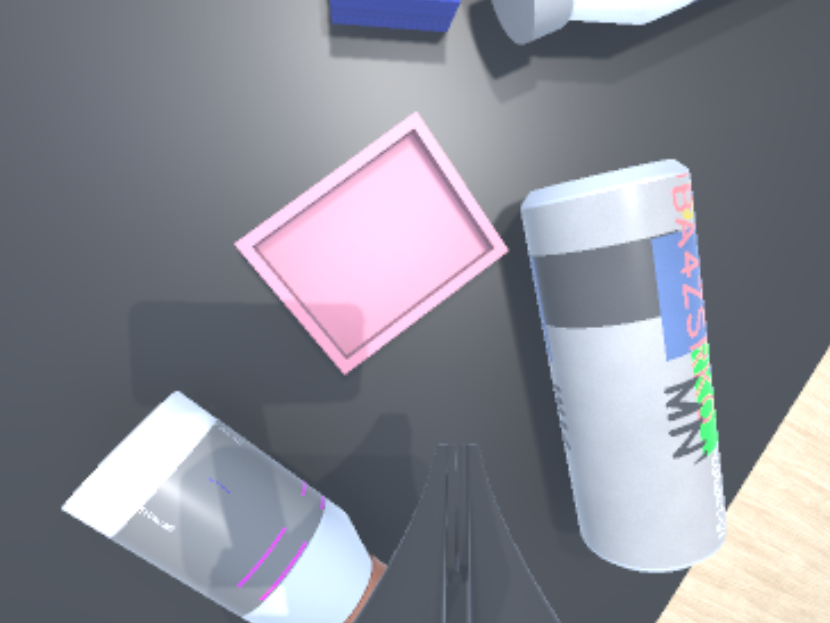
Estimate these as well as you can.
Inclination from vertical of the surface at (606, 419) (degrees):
43 deg
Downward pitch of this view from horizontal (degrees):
80 deg
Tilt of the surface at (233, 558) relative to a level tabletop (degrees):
6 deg
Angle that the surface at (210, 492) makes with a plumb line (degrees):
54 deg
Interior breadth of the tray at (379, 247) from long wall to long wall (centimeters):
5 cm
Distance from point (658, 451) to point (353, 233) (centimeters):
12 cm
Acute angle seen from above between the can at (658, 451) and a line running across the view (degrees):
76 deg
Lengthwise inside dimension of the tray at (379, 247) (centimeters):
6 cm
